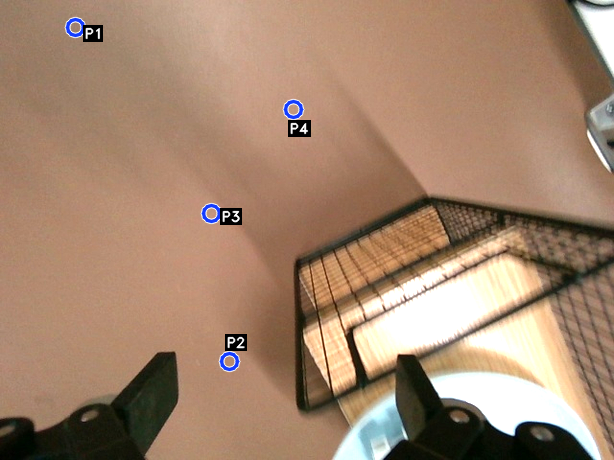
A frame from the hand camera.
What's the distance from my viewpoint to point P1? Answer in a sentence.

The camera is separated from point P1 by 350 millimeters.

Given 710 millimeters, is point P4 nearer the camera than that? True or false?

True.

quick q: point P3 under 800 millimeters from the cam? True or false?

True.

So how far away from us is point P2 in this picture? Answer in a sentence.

Point P2 lies at roughly 407 millimeters from the camera.

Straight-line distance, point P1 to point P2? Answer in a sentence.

Point P2 lies at a distance from point P1 of about 367 millimeters.

